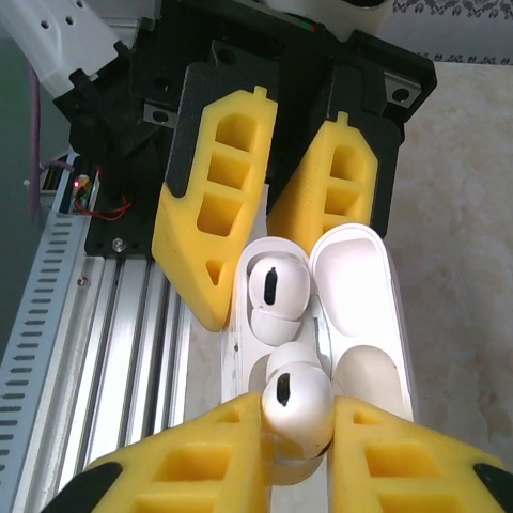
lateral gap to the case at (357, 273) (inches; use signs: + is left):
-0.6
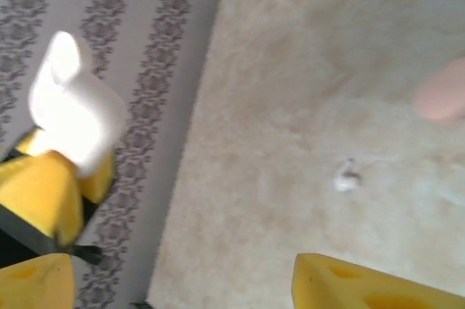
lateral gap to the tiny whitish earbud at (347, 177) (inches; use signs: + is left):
-6.5
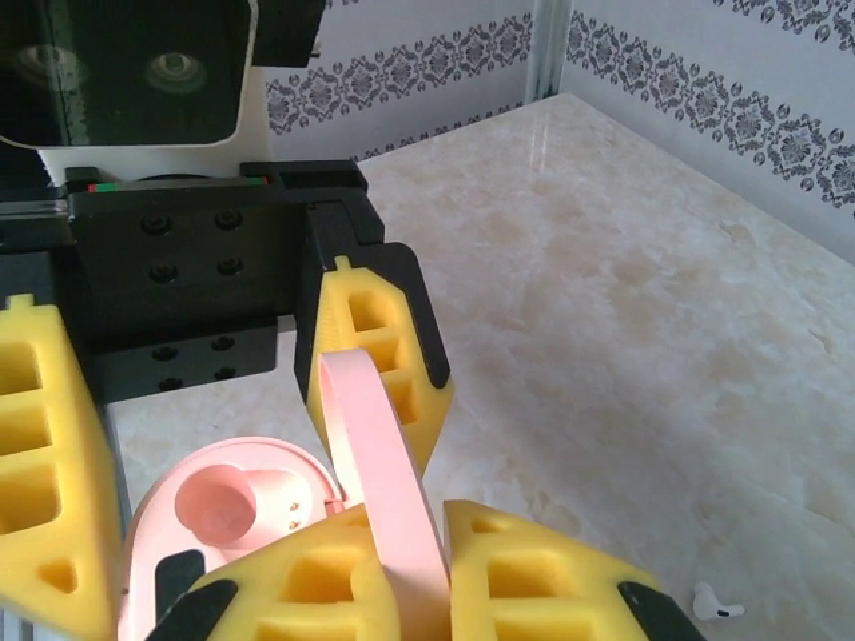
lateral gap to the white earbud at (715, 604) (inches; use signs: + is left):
-7.2
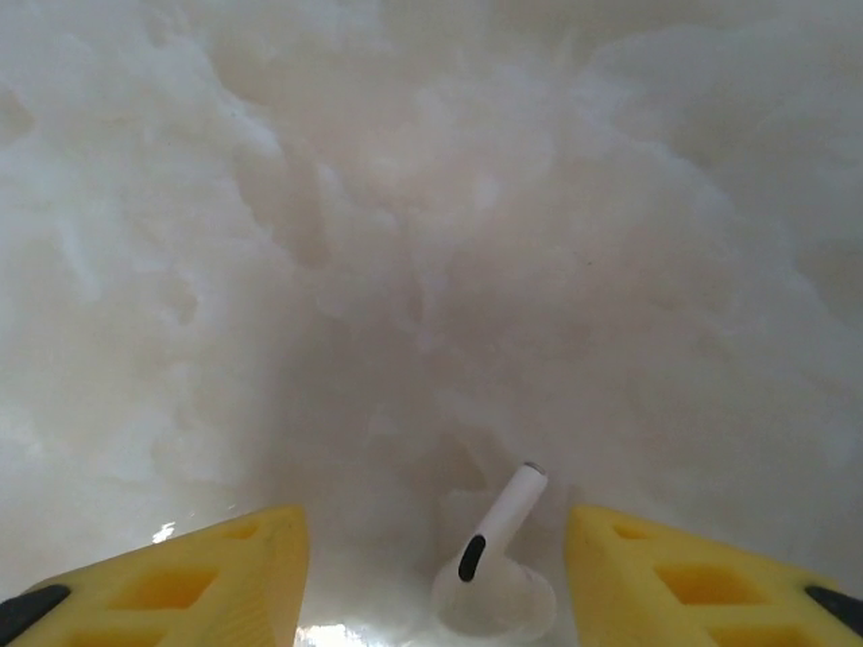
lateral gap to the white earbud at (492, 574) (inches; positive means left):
-0.4
